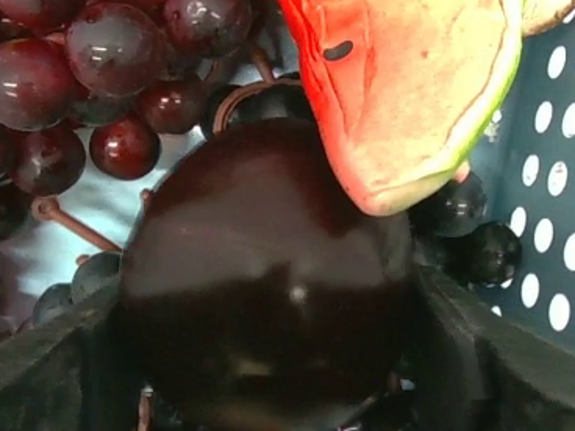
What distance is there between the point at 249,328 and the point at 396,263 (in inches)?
1.18

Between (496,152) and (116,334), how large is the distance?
0.407 feet

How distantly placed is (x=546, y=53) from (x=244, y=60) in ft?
0.271

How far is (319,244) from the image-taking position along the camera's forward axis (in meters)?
0.108

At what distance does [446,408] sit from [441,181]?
4.0cm

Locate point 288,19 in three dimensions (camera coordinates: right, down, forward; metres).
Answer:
(0.000, -0.038, 0.118)

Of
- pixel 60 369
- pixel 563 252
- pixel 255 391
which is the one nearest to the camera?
pixel 60 369

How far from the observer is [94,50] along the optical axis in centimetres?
11.7

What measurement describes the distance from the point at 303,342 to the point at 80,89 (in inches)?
2.71

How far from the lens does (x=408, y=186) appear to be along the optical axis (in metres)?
0.097

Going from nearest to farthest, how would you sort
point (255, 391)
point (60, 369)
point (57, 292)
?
point (60, 369) → point (255, 391) → point (57, 292)

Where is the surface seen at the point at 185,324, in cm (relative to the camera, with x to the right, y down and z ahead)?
(-1.8, 1.9, 11.1)

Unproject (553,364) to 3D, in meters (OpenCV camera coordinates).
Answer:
(0.037, 0.021, 0.084)

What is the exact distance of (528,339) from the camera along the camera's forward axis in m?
0.095

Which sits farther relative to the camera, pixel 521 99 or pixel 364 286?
pixel 521 99

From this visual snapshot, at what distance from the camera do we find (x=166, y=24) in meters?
0.126

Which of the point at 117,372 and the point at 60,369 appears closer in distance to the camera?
the point at 60,369

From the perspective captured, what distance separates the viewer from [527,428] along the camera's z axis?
0.070m

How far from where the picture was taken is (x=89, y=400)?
0.104m

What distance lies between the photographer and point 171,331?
11.3 centimetres

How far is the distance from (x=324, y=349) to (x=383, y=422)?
0.202 feet

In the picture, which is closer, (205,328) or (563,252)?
(205,328)

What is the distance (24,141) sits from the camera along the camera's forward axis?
0.143 m
